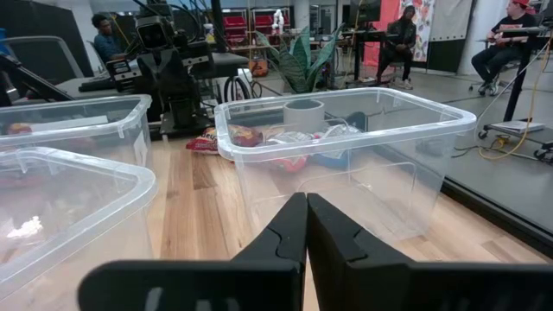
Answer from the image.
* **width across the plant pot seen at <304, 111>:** 6.1 centimeters
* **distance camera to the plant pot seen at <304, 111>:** 41.1 centimeters
